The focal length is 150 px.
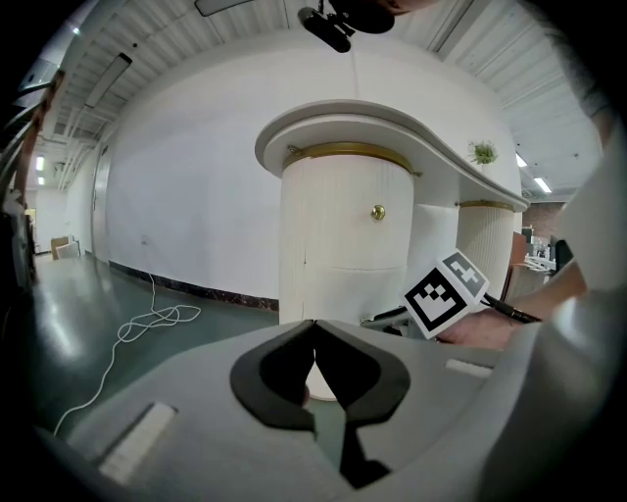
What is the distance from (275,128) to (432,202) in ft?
2.615

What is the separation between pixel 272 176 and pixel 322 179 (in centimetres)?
63.8

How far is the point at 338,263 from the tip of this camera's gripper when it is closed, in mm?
179

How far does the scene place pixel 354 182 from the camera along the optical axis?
10.11 inches

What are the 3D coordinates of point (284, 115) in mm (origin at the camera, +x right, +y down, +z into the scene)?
(-49, -229, 197)

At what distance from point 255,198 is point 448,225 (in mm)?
1238

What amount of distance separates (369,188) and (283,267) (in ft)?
0.872

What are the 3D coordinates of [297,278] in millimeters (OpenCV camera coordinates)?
(-36, 65, 330)

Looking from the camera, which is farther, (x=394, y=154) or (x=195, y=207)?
(x=195, y=207)

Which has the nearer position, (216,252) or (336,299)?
(336,299)

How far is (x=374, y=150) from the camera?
0.798 feet

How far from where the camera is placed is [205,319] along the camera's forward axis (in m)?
0.709

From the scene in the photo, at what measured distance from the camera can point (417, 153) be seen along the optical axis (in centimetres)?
23.7

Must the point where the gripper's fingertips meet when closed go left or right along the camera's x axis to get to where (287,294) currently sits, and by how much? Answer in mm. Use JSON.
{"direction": "left", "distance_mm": 73}

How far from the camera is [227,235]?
84.7cm

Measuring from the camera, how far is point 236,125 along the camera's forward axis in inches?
29.04

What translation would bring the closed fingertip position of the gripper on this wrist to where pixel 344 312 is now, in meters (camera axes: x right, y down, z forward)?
(0.057, 0.077, 0.184)

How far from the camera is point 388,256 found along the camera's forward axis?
28.6 cm

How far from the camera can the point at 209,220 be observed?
2.751ft

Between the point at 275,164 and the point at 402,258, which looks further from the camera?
the point at 275,164

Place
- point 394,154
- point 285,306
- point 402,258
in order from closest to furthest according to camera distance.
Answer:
point 394,154, point 402,258, point 285,306

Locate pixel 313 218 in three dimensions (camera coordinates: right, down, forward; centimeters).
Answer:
(0.1, -6.4, 29.1)

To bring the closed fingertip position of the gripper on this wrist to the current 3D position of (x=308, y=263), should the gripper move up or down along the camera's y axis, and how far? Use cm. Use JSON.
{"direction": "up", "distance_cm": 2.6}

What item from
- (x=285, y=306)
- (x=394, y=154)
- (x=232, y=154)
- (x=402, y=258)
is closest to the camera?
(x=394, y=154)

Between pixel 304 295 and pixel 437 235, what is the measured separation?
95.9 centimetres

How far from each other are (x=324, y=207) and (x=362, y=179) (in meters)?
0.089

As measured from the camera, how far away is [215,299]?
3.006 ft
